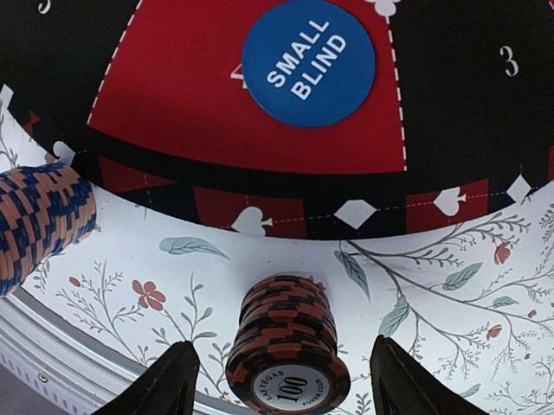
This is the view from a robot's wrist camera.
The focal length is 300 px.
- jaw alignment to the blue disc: Right: 0.9 centimeters, then up: 9.5 centimeters
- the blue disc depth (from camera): 9.5 centimeters
